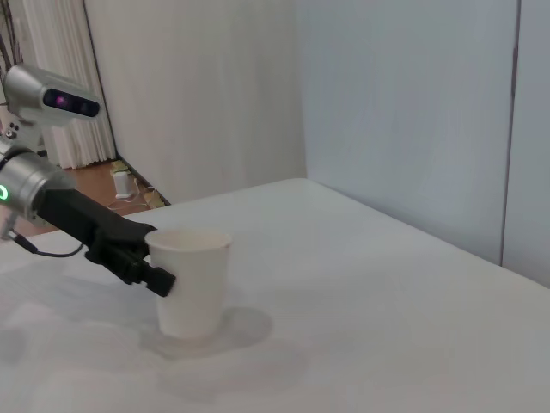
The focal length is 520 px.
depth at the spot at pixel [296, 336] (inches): 19
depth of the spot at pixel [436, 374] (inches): 16
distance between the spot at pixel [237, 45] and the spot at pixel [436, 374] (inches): 40
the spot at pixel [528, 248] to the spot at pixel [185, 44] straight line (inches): 51
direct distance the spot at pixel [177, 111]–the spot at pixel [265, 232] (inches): 48
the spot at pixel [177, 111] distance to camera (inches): 72
